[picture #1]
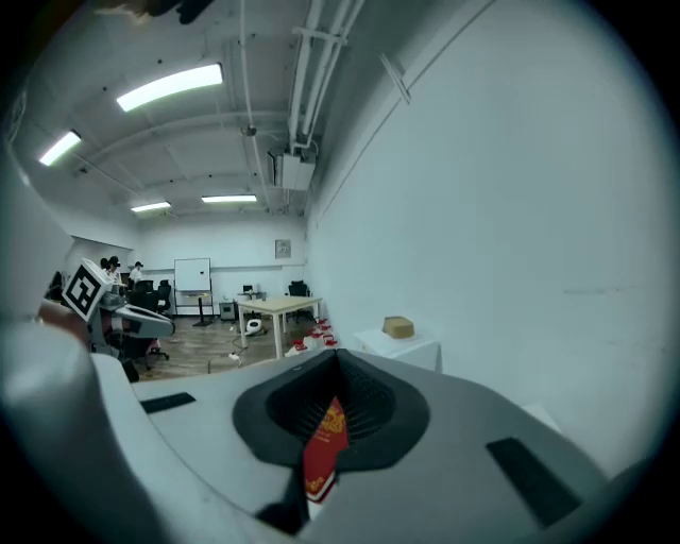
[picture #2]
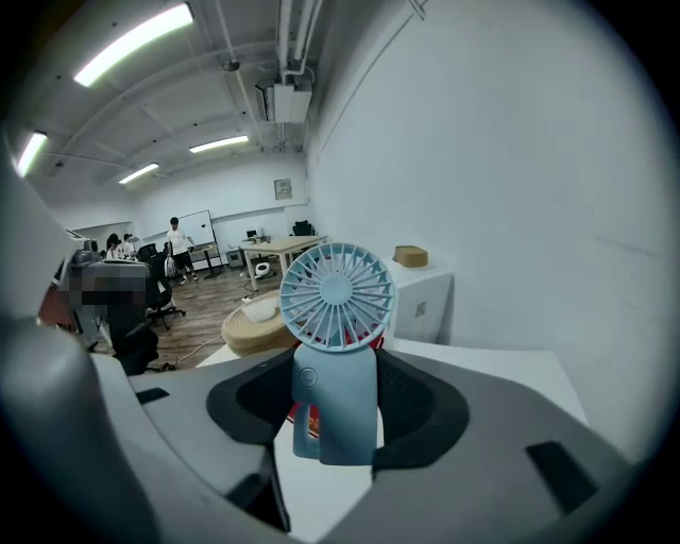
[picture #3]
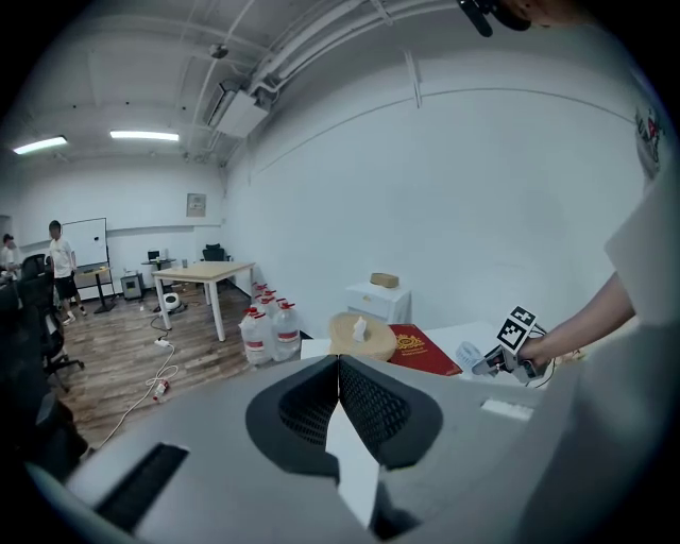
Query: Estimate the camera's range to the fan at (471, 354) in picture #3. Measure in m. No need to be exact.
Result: 0.4 metres.
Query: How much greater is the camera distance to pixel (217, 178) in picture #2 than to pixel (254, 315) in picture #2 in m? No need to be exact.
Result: 3.1 metres.
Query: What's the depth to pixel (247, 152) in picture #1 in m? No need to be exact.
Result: 2.4 metres.
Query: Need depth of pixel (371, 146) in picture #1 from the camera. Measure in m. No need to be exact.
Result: 1.1 metres.
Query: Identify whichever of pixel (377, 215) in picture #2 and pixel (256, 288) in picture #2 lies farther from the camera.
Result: Pixel (256, 288) in picture #2.
